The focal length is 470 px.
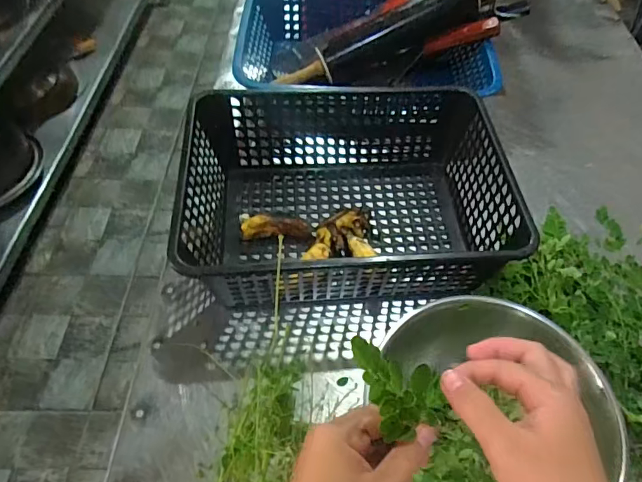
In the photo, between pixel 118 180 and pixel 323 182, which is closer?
pixel 323 182

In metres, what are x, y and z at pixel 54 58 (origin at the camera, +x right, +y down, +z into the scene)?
(-0.989, -0.682, 1.839)

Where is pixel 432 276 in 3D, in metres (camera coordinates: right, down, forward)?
(0.129, 0.041, 0.539)

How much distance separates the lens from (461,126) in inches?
25.55

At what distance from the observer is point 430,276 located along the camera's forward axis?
1.765ft

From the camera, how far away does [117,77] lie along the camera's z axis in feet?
7.29

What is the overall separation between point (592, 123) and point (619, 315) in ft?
1.22

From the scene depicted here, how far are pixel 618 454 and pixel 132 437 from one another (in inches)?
16.81

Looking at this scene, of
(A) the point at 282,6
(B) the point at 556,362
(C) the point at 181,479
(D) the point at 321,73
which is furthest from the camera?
(A) the point at 282,6

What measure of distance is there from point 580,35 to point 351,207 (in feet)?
2.15

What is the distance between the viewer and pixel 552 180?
2.214ft

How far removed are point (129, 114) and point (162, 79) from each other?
281 mm

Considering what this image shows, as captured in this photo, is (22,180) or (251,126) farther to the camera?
(22,180)

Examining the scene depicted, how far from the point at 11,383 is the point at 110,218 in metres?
0.61

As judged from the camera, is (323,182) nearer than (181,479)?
No

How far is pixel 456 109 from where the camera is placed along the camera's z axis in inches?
25.39

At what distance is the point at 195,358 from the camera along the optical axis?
1.650 ft

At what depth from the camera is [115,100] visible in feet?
6.97

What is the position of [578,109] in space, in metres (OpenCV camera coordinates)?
(0.436, -0.222, 0.768)

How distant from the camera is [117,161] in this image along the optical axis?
75.53 inches

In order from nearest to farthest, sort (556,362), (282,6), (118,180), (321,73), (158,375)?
(556,362), (158,375), (321,73), (282,6), (118,180)

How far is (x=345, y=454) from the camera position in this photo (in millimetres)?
259

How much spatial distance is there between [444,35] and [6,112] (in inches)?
54.31
